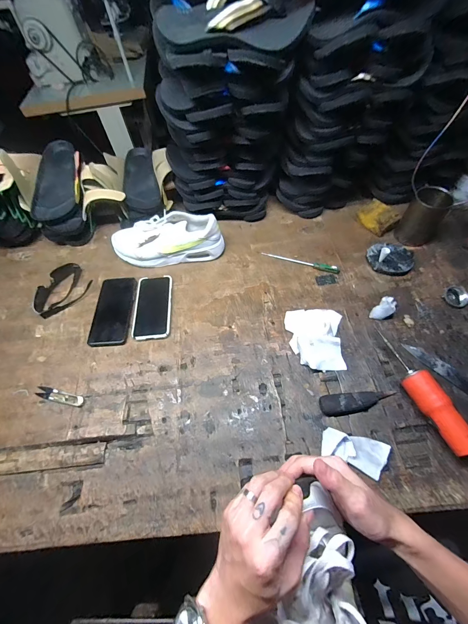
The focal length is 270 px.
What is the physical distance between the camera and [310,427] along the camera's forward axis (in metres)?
0.45

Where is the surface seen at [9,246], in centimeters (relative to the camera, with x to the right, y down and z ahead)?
(-61.7, -18.0, 73.5)

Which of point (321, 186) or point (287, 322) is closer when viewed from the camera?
point (287, 322)

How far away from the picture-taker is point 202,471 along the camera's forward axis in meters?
0.42

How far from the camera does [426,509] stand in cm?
38.9

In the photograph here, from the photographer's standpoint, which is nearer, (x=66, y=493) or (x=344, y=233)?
(x=66, y=493)

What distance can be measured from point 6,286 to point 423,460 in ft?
3.06

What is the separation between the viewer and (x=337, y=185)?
0.67 m

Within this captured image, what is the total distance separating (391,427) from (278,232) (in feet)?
1.63

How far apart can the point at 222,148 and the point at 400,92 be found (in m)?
0.35

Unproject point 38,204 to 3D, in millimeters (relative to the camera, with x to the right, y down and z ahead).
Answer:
(-481, -264, 658)

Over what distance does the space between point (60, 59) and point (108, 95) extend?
209mm

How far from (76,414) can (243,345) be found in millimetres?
328

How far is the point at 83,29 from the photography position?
117.0cm

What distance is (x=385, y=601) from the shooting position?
379 millimetres

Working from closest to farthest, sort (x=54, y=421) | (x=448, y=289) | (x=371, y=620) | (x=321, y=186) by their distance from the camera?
1. (x=371, y=620)
2. (x=54, y=421)
3. (x=448, y=289)
4. (x=321, y=186)

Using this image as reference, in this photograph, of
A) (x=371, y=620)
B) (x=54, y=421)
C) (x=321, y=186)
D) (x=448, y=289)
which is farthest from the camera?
(x=321, y=186)

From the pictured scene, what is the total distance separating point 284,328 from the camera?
548mm

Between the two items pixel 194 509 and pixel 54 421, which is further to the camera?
pixel 54 421

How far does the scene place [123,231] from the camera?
0.65 meters

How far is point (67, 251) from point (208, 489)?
662 millimetres

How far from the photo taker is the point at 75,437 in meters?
0.46

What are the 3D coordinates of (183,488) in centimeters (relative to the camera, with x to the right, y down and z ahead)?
(-7.8, 27.3, 41.4)
